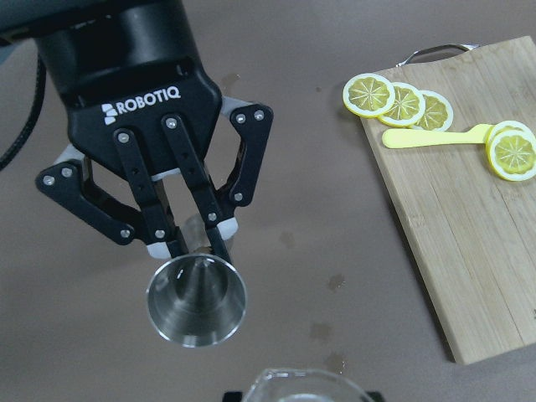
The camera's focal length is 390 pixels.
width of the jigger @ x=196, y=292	1.8 inches
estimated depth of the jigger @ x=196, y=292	8.2 inches
